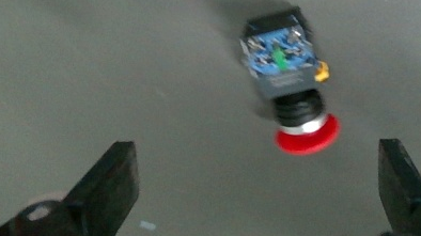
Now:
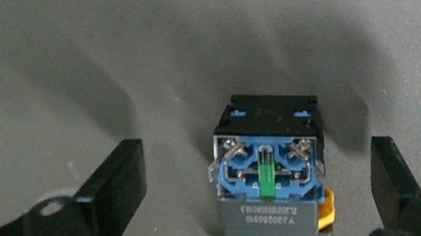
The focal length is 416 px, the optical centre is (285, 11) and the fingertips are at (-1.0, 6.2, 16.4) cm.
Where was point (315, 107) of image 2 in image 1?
[298, 11]
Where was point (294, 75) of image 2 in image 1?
out of view
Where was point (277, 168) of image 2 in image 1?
[283, 51]
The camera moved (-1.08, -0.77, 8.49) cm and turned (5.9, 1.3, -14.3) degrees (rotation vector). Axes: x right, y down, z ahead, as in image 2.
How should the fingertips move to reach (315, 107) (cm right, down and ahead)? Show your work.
Same point in image 1: (298, 11)
Lens distortion: small
Without the rotation = (298, 11) rotated by (-5.9, -1.3, 14.3) degrees = (283, 56)
Shift in y = 56 - 107 = -51 px
Pixels from centre = 56 - 11 = 45 px
Depth = (focal length * move down - pixels from centre * move ahead) / shift = (416 * (-0.77) - 45 * 8.49) / (-51) = (-320.32 - 382.05) / (-51) = -702.37 / (-51) = 13.8 cm
Right of the camera = (x - centre x) * depth / focal length = (315 - 285) * 13.8 / 416 = 1.0 cm
Down from the camera = (y - centre y) * depth / focal length = (107 - 11) * 13.8 / 416 = 3.2 cm
Offset = (right, down, depth) - fingertips = (1.0, 3.2, 13.8) - (-1.0, 6.2, 16.4) = (2.0, -3.0, -2.6) cm
Between the fingers? no
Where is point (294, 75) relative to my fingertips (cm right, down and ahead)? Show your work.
Same point in image 1: out of view, so can't triangulate
Depth by eye ~ 15.1 cm
Right of the camera = (x - centre x) * depth / focal length = (294 - 285) * 15.1 / 416 = 0.3 cm
Down from the camera = (y - centre y) * depth / focal length = (75 - 11) * 15.1 / 416 = 2.3 cm
Offset = (right, down, depth) - fingertips = (0.3, 2.3, 15.1) - (-1.0, 6.2, 16.4) = (1.3, -3.9, -1.3) cm
Between the fingers? no
